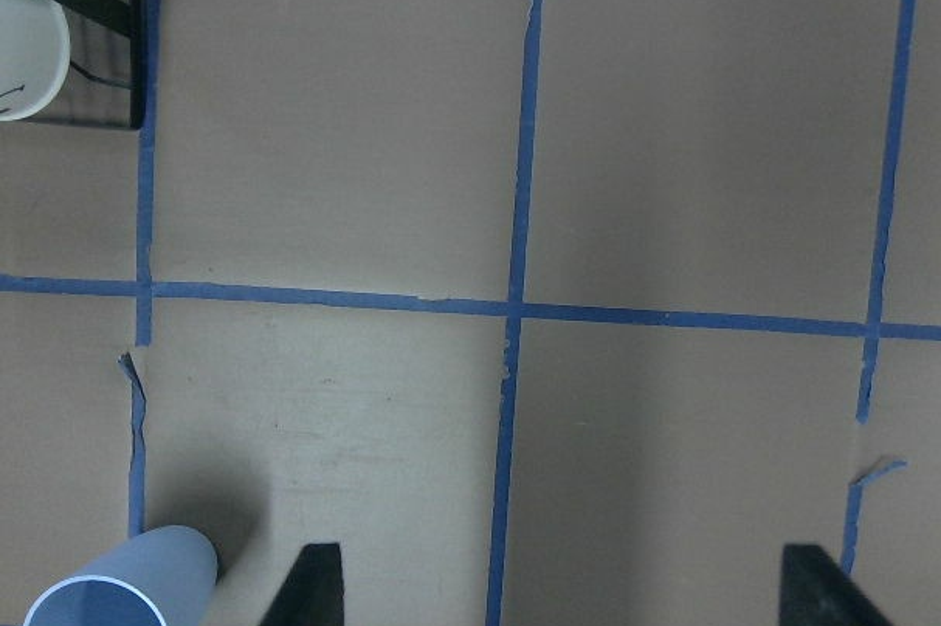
The Euclidean distance from the gripper fingertips to the white mug at (30,45) is 37.5 cm.
The Euclidean distance from the gripper fingertips to the black rack at (135,51) is 43.4 cm.
The Euclidean distance from the gripper fingertips to the blue cup at (117,617) is 40.3 cm.
